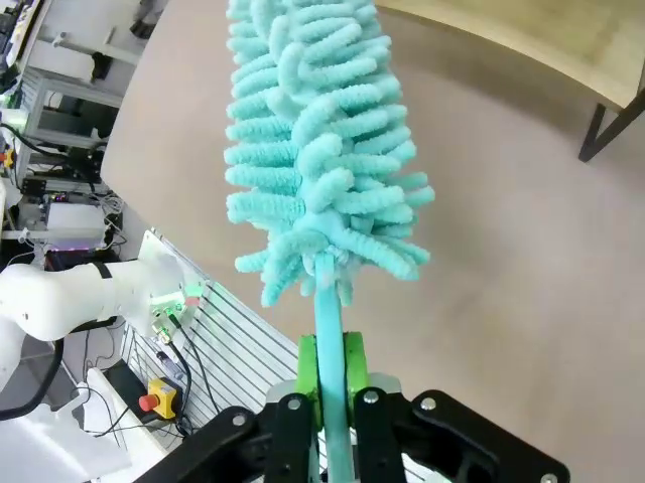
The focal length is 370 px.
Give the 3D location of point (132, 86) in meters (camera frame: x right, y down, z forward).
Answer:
(-0.410, -0.350, 0.655)

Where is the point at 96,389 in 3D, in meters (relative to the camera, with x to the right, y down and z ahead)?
(-0.626, 0.393, 0.815)

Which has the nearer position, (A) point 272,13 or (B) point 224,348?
(A) point 272,13

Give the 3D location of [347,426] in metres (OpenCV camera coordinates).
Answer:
(0.008, 0.060, 0.111)

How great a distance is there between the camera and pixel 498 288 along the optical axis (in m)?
0.37

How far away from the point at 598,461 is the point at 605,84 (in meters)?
0.43

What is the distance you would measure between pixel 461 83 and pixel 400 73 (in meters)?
0.08

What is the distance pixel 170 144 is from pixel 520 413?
2.225 ft

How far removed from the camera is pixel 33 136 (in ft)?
4.63

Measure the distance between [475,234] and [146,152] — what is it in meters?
0.59

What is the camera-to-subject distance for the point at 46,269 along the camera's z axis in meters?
1.71

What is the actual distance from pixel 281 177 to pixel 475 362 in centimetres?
36.2

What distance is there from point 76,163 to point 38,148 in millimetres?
292

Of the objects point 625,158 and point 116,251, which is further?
point 116,251

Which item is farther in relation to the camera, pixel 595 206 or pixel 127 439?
pixel 127 439

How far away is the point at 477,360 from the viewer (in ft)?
1.25

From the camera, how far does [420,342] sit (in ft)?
1.35

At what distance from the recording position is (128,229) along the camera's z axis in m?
2.12

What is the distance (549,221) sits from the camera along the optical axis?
1.122 feet

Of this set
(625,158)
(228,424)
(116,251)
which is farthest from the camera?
(116,251)

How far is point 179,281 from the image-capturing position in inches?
30.03

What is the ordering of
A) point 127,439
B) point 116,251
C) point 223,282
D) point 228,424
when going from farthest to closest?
point 116,251 > point 127,439 > point 223,282 > point 228,424

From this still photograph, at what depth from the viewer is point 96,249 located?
6.735 feet
